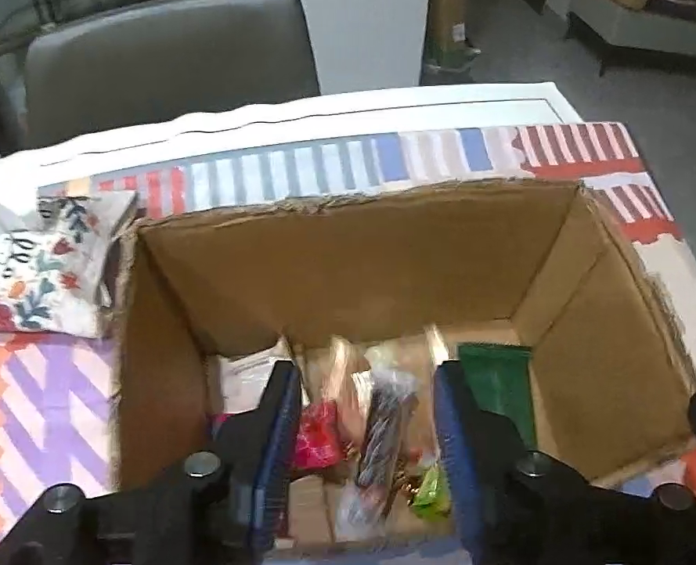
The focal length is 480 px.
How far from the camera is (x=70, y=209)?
344 mm

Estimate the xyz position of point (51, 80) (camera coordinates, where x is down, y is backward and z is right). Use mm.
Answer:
(-243, -478, -373)

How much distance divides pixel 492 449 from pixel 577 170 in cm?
45.6

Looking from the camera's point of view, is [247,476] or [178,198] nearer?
[247,476]

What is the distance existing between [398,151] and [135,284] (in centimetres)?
31.7

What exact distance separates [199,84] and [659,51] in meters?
2.440

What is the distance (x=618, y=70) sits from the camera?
6.475ft

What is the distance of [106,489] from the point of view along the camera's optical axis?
28.0 centimetres

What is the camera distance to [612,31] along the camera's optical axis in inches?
67.81

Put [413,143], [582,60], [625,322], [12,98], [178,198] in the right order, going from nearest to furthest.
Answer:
[625,322]
[178,198]
[413,143]
[12,98]
[582,60]

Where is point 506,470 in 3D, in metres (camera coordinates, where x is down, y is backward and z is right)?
(0.034, -0.079, 0.028)

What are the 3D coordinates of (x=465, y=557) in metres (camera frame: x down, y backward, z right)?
(0.174, -0.261, 0.071)

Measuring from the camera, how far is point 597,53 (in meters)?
1.981

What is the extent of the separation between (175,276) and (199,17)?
402 millimetres

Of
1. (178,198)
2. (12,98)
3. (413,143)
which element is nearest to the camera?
(178,198)

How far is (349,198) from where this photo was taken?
21.9 centimetres

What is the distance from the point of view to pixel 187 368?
0.265m

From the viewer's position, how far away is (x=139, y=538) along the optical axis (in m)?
0.064

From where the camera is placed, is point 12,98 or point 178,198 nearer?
point 178,198

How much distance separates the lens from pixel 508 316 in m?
0.343

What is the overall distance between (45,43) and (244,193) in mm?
355

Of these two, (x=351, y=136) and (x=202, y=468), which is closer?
(x=202, y=468)

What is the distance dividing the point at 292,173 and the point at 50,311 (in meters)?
0.245
